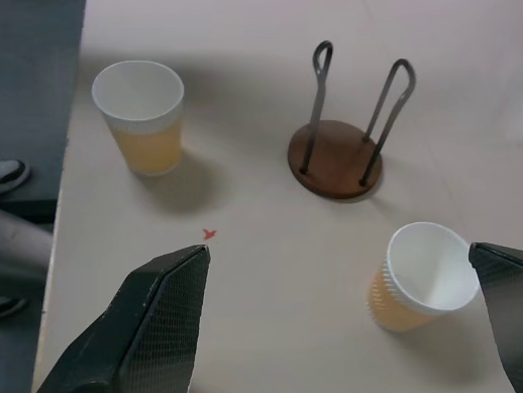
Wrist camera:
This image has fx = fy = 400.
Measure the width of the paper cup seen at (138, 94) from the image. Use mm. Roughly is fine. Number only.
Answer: 60
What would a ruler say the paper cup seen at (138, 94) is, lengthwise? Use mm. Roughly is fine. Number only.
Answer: 98
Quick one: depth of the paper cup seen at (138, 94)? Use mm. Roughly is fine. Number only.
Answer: 356
